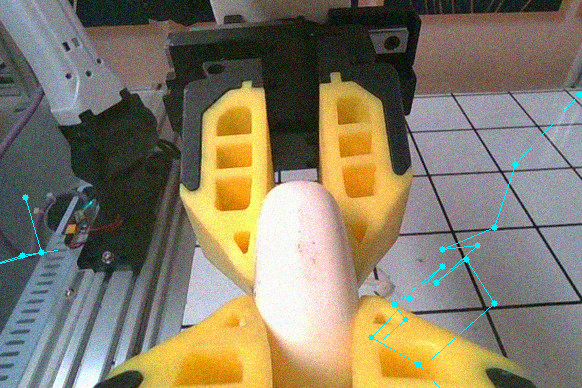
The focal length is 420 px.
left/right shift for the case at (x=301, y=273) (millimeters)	left: 2
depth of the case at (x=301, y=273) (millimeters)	83
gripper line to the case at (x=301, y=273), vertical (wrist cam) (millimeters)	up: 17
